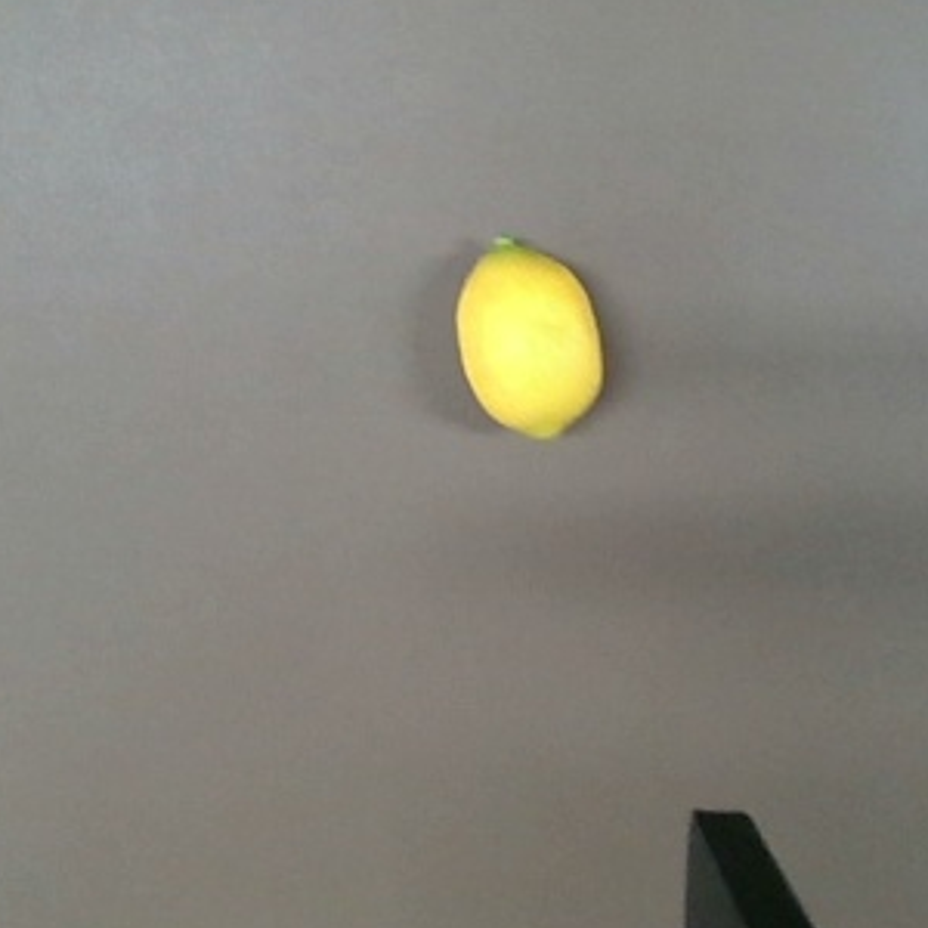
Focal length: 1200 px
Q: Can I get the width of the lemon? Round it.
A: Something like 6 cm.
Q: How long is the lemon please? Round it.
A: Looks like 9 cm.
